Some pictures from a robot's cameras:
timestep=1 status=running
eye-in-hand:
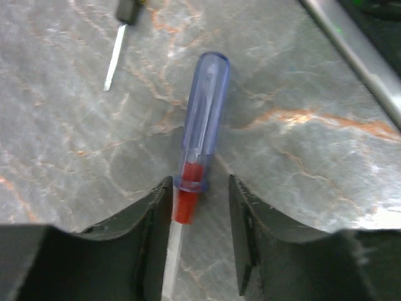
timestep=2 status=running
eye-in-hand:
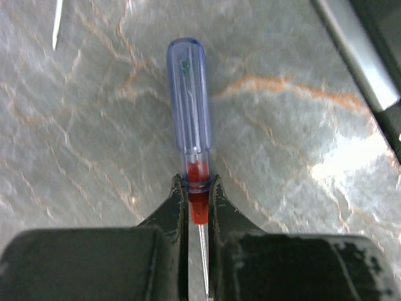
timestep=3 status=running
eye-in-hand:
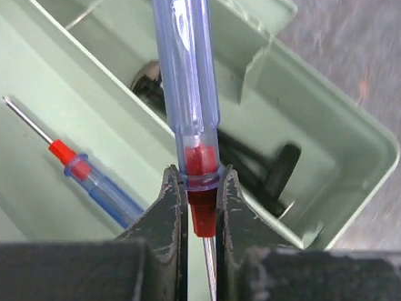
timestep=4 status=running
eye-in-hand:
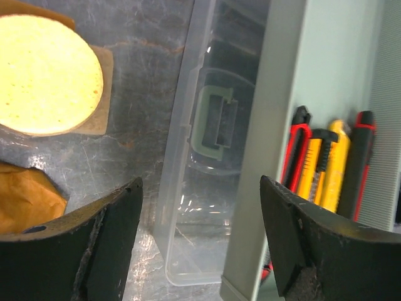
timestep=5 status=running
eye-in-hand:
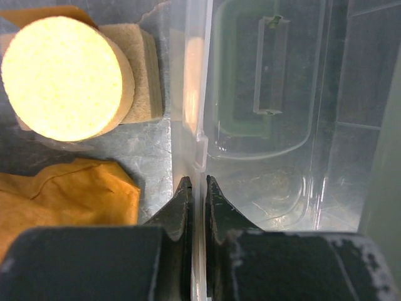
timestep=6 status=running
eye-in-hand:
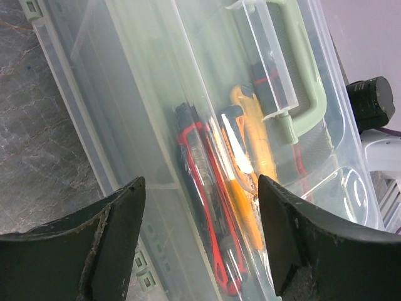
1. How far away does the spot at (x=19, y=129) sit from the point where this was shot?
26.4 cm
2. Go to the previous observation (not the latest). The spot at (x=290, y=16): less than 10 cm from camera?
No
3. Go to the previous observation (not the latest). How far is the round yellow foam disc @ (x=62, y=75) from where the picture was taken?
21.4 cm
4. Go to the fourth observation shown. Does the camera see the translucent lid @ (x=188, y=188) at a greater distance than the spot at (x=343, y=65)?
Yes
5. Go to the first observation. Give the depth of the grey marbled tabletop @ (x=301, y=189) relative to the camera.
13.8 cm
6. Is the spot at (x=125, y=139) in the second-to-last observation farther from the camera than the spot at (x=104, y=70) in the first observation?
Yes
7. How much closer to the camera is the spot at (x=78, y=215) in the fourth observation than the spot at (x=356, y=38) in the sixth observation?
52.3 cm
